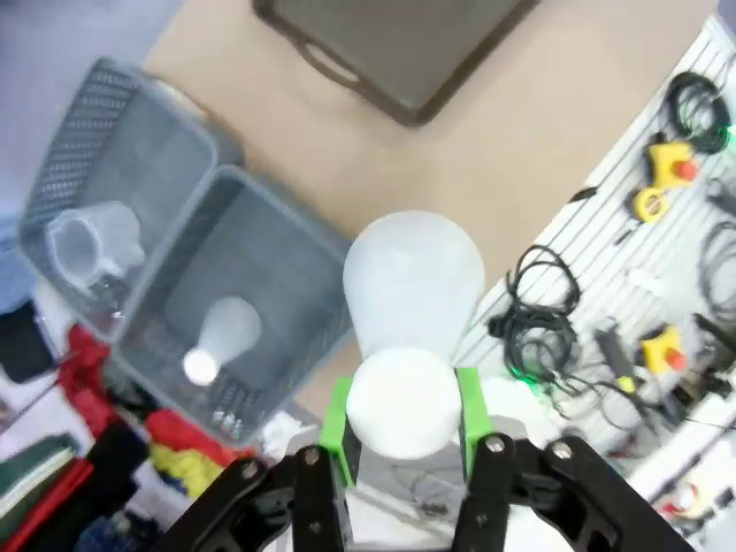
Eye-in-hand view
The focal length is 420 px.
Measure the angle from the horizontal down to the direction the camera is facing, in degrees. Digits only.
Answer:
72
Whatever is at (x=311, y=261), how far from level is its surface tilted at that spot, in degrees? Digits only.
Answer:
2
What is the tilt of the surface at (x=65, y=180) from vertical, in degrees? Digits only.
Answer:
4
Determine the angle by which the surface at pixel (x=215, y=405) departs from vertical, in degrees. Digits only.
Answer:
5
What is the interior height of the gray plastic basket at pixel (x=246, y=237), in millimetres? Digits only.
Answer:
120
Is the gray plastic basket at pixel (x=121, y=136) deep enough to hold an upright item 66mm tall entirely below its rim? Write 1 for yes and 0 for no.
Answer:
1
